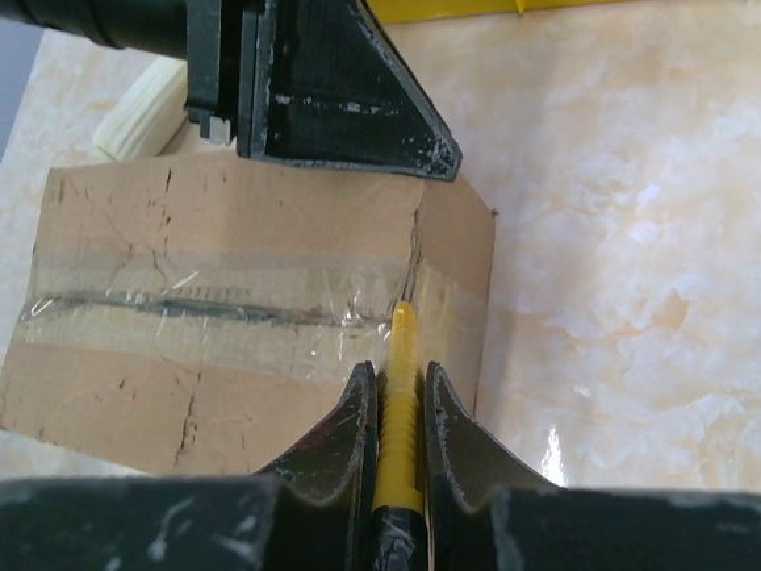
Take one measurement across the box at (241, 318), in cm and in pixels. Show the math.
Physical size ≈ 27.1 cm
Endpoints: (28, 293), (480, 347)
Size in pixels = √((480 − 28)² + (347 − 293)²) = 455 px
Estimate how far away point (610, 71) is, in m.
0.297
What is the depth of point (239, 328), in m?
0.242
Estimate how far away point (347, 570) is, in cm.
6.5
